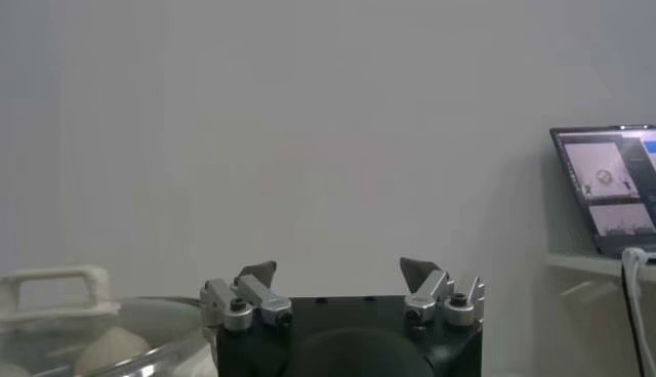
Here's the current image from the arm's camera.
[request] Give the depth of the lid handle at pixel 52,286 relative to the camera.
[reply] about 0.562m
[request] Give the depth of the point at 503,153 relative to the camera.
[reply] about 0.688m
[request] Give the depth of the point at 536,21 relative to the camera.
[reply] about 0.717m
